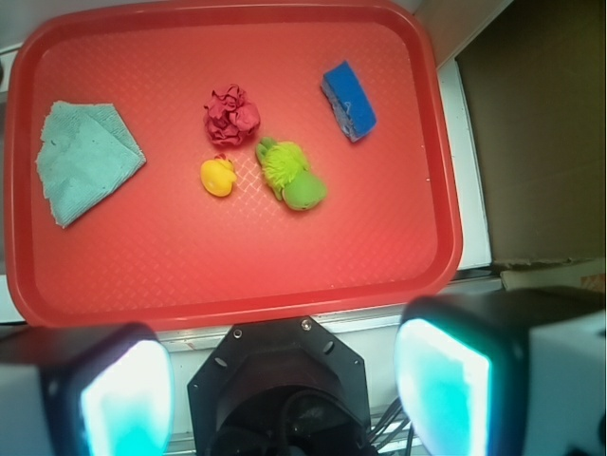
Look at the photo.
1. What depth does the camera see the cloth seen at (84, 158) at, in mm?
255
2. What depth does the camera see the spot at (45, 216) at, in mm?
256
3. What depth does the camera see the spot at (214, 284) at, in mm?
268
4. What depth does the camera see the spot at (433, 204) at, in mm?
294
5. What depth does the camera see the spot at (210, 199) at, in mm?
272
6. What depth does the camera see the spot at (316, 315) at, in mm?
272
